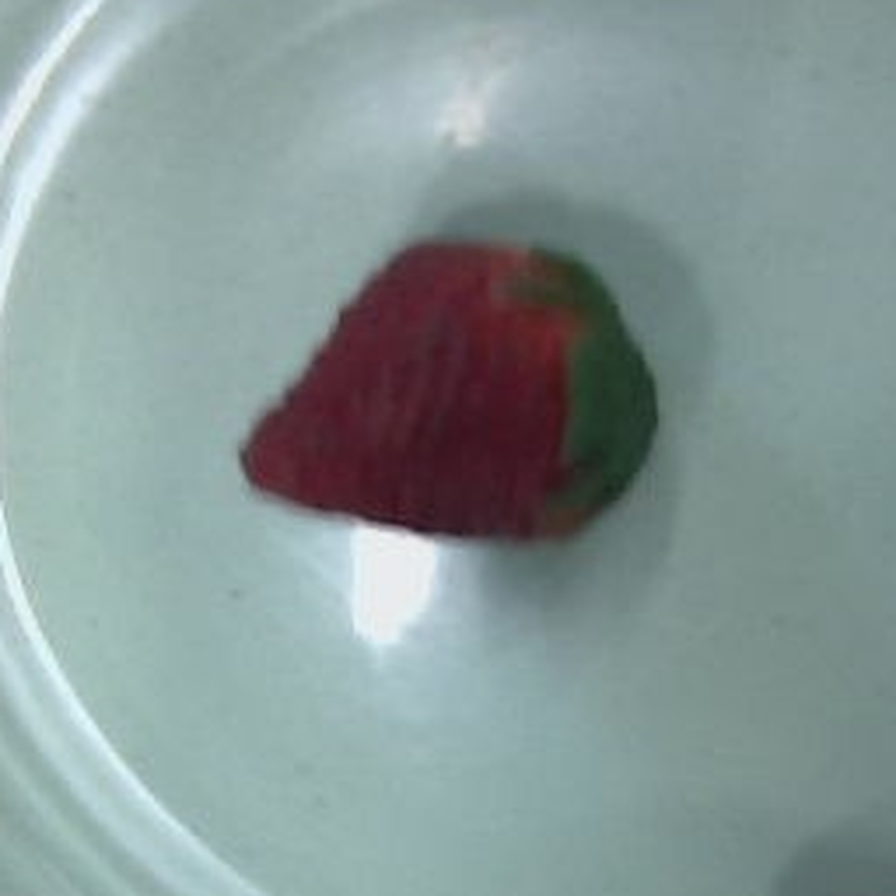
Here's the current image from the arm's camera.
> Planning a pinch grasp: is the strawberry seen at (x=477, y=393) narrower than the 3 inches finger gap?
yes
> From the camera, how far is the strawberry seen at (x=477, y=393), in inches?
approximately 6.1 inches
